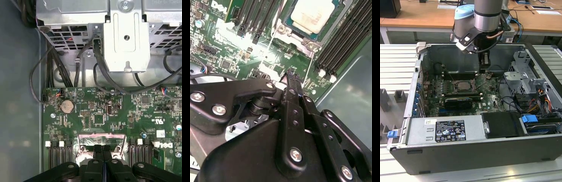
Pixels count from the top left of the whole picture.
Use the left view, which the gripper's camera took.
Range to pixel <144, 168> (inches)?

about 4.0 in

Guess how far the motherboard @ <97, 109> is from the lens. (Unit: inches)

about 9.3 in

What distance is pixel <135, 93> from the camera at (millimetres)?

about 225 mm

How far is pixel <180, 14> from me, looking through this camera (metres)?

about 0.160 m

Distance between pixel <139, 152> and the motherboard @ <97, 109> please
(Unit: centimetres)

about 9.2 cm

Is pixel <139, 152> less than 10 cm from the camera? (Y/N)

N

